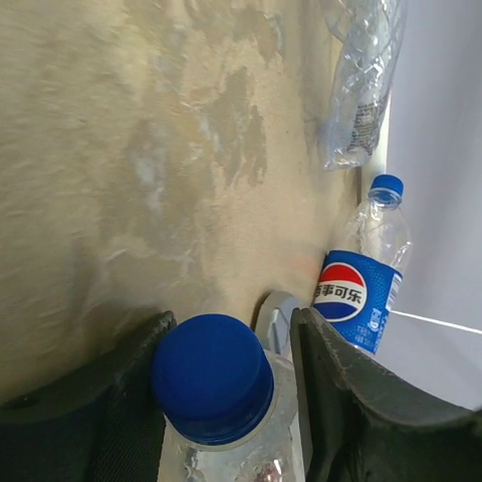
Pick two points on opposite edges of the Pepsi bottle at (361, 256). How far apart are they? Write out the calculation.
Physical size ≈ 6.4 cm
Opposite edges: (334, 247), (403, 272)
Apparent size = √((403 − 334)² + (272 − 247)²) = 73 px
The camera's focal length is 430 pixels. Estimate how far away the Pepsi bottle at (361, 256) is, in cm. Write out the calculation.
Distance = focal length × physical size / apparent size = 430 × 6.4 / 73 = 37.7 cm
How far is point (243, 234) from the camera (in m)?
0.196
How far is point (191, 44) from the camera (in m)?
0.128
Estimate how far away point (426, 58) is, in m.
0.335
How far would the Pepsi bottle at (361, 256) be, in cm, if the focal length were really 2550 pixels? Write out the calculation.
Distance = focal length × physical size / apparent size = 2550 × 6.4 / 73 = 223.6 cm
